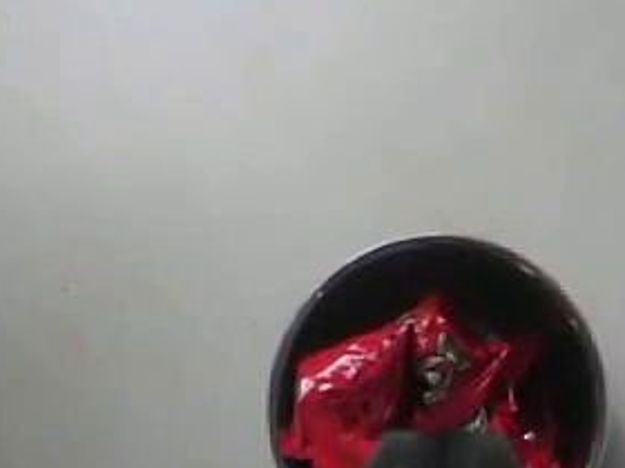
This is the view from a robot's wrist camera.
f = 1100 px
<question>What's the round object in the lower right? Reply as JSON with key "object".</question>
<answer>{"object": "bowl"}</answer>
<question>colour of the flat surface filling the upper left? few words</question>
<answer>Light grey</answer>
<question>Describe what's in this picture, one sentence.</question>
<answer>A dark round bowl holding shiny red wrapped items sits on a plain pale surface, with a dark gripper tip at the bottom edge.</answer>
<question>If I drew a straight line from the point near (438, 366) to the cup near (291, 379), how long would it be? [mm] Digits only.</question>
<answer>31</answer>
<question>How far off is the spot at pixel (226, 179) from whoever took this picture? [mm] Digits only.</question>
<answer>312</answer>
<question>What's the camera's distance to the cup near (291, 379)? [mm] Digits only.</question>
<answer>223</answer>
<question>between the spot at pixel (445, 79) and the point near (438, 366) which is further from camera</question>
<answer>spot at pixel (445, 79)</answer>
